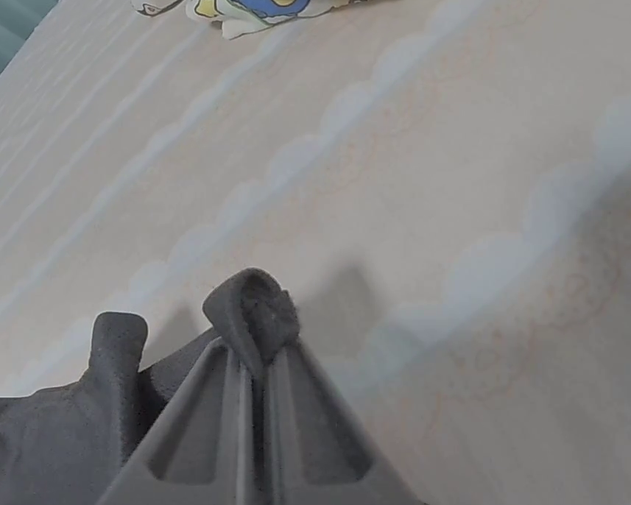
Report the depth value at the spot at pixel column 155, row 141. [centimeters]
20.4 centimeters
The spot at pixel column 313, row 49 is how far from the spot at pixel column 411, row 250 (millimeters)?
107 millimeters
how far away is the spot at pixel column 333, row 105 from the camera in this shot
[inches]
5.8 inches
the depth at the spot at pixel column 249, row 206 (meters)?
0.153 meters
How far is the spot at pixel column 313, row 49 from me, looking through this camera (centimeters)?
16.2 centimeters
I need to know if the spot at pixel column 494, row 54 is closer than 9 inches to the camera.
Yes
